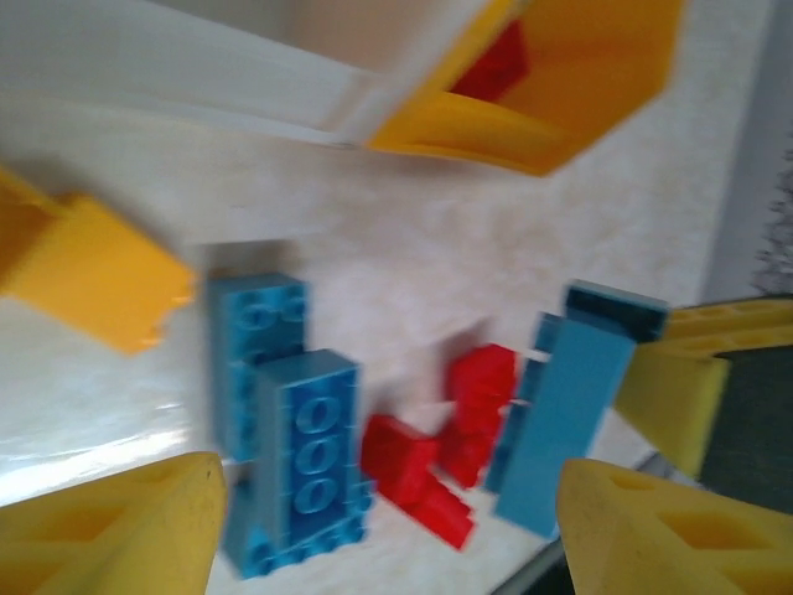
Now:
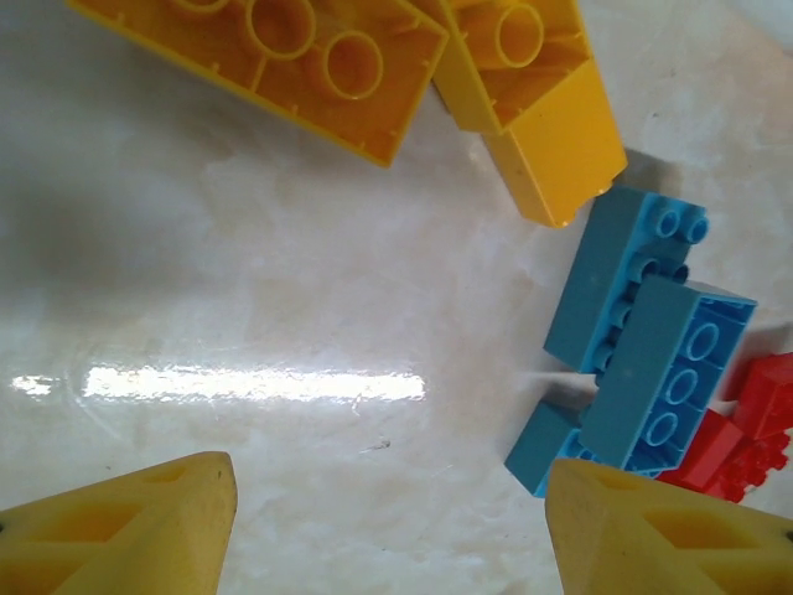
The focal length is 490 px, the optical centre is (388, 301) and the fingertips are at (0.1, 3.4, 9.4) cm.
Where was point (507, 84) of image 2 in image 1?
out of view
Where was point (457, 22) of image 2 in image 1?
out of view
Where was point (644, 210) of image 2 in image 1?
[229, 311]
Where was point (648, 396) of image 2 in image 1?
[277, 482]
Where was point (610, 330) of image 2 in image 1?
[244, 421]
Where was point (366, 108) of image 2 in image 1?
out of view
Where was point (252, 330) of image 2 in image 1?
out of view
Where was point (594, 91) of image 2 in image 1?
[108, 228]
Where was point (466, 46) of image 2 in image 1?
out of view
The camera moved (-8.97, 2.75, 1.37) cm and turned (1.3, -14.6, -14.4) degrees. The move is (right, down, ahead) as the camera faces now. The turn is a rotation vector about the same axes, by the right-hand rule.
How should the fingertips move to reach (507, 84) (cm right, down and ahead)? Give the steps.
Same point in image 1: out of view, so can't triangulate
Depth ≈ 11.7 cm
Right of the camera = (x - centre x) * depth / focal length = (507 - 388) * 11.7 / 490 = 2.8 cm
Down from the camera = (y - centre y) * depth / focal length = (84 - 301) * 11.7 / 490 = -5.2 cm
From the fingertips = (right, down, depth) - fingertips = (2.8, -5.2, 11.7) - (0.1, 3.4, 9.4) = (2.7, -8.6, 2.3) cm
Between the fingers? no
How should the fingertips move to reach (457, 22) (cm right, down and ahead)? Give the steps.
Same point in image 1: out of view, so can't triangulate
Depth ≈ 10.7 cm
Right of the camera = (x - centre x) * depth / focal length = (457 - 388) * 10.7 / 490 = 1.5 cm
Down from the camera = (y - centre y) * depth / focal length = (22 - 301) * 10.7 / 490 = -6.1 cm
From the fingertips = (right, down, depth) - fingertips = (1.5, -6.1, 10.7) - (0.1, 3.4, 9.4) = (1.4, -9.5, 1.3) cm
Between the fingers? no
